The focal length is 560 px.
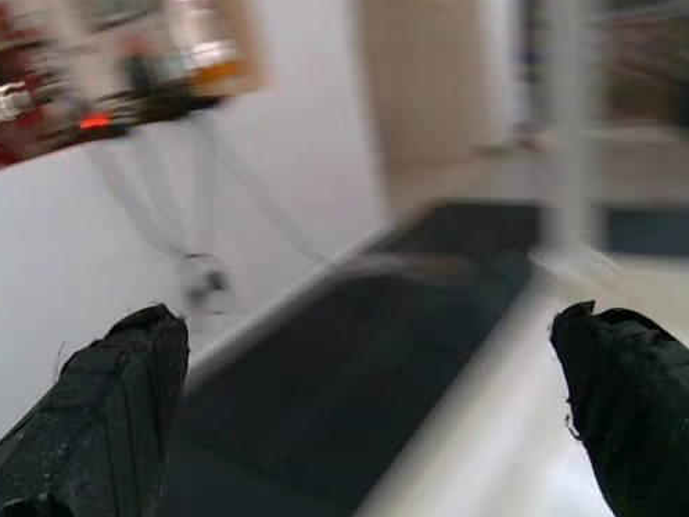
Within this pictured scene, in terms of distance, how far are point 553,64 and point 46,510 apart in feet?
1.50

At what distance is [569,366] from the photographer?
101 millimetres

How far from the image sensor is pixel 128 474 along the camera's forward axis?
0.07 m

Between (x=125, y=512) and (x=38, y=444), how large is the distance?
17 millimetres

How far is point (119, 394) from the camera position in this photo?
7.3 cm

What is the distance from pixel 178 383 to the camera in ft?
0.31

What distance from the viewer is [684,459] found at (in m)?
0.07

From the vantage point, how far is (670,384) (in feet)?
0.25

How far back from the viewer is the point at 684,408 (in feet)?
0.23

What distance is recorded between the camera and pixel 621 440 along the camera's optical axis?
0.271ft

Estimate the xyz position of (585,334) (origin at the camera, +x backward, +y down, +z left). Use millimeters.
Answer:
(-95, 13, -40)

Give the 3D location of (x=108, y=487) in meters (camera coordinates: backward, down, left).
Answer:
(-0.069, 0.029, 0.030)

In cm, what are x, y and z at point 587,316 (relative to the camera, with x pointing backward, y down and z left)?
(-9.6, 1.0, -4.1)

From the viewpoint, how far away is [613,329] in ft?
0.30
